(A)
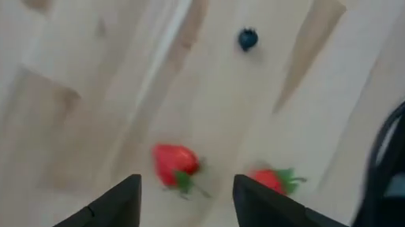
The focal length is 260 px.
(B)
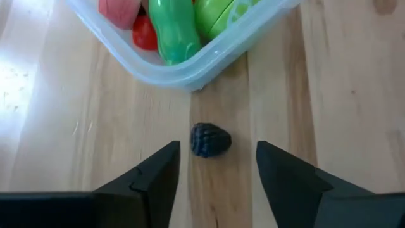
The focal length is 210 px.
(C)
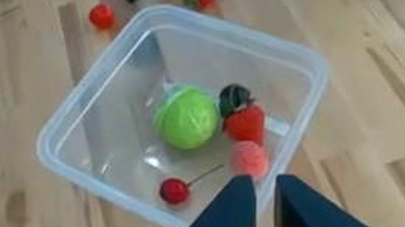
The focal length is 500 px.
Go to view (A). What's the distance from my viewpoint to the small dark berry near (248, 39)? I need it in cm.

21.5

